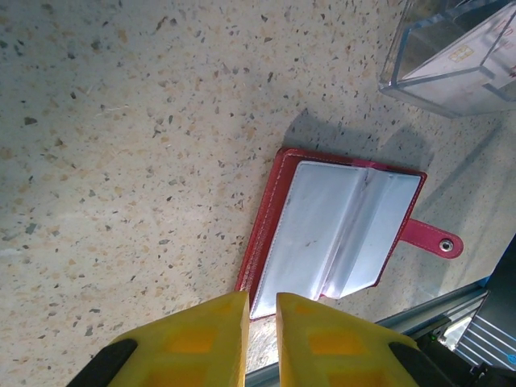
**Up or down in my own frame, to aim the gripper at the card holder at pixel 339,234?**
down

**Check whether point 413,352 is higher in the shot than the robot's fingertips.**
No.

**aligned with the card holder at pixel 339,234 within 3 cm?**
No.

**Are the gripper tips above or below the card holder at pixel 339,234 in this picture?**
Below.

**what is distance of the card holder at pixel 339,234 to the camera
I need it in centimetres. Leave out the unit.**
19.5

